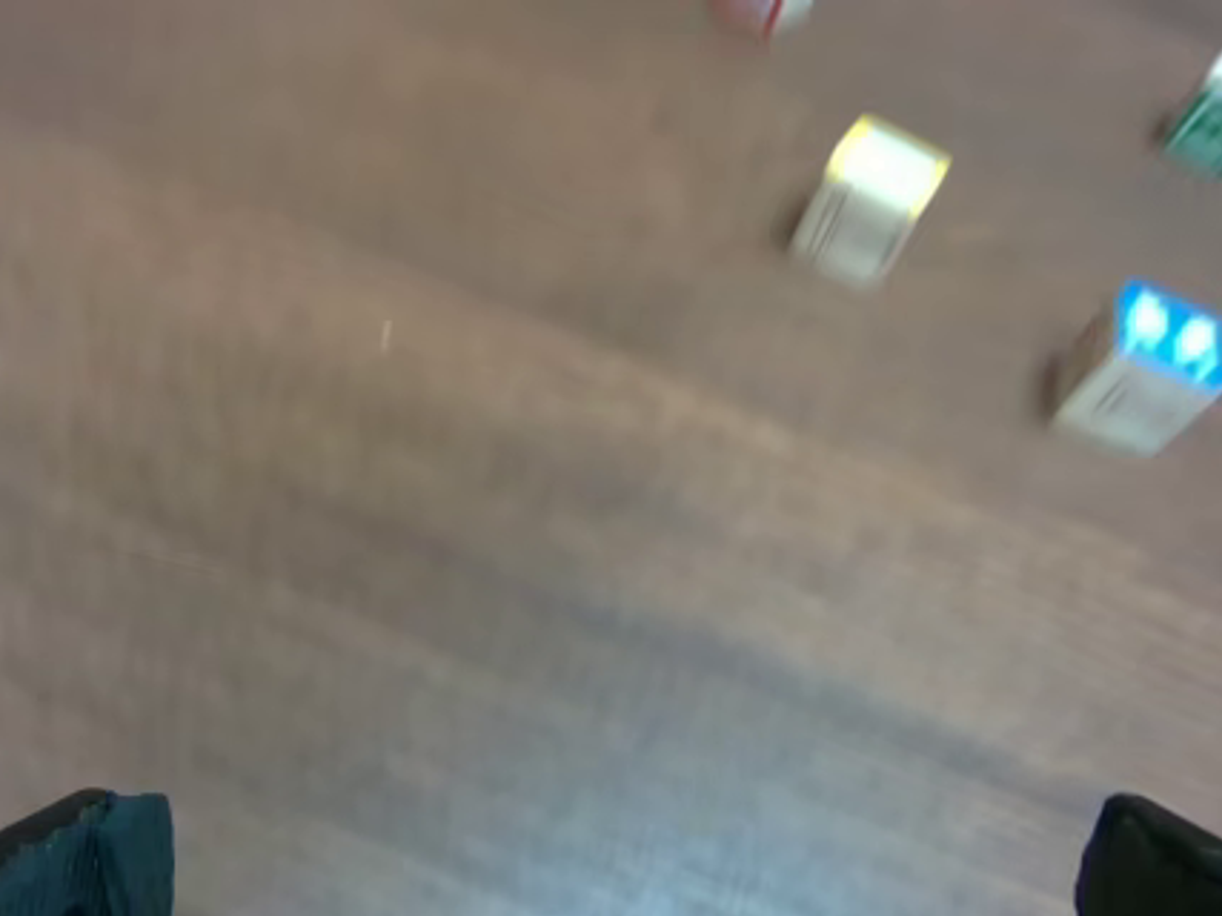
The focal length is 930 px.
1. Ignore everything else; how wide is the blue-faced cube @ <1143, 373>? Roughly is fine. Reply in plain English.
My estimate is 0.04m.
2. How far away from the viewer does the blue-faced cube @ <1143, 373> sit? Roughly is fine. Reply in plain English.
Looks like 0.24m.
